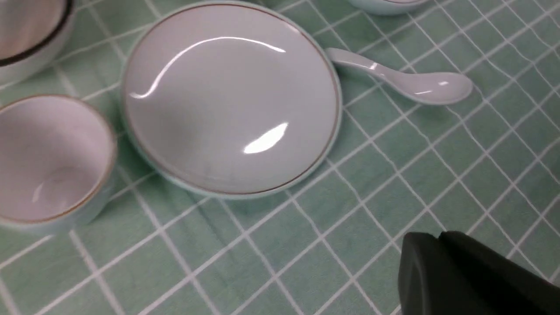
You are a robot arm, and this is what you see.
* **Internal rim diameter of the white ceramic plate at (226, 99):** 17 centimetres
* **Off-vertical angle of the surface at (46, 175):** 86°
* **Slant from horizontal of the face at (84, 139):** 85°
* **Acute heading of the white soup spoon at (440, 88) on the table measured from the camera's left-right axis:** 8°
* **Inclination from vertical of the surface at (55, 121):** 4°
